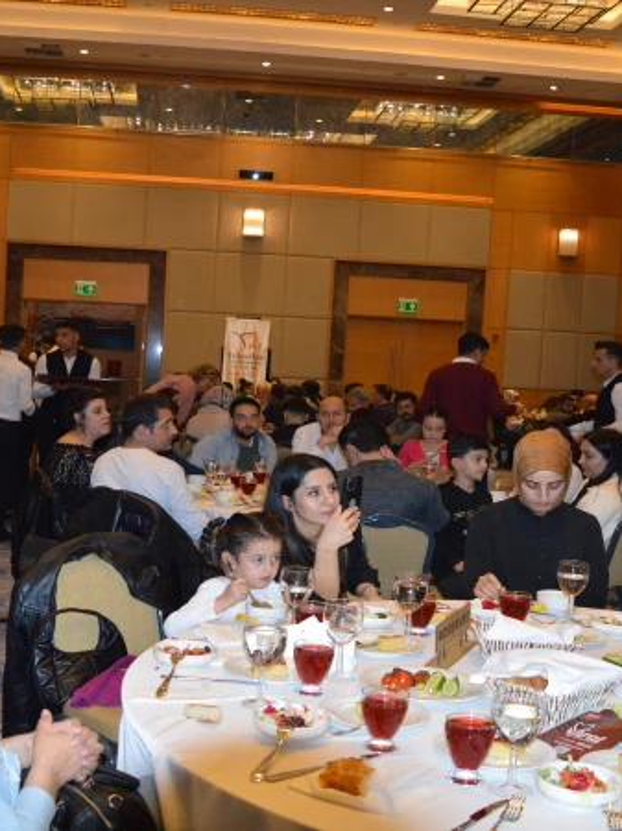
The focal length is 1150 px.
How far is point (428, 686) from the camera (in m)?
2.40
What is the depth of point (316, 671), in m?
2.26
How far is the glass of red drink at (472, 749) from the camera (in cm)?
187.0
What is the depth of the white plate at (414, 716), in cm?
220.5
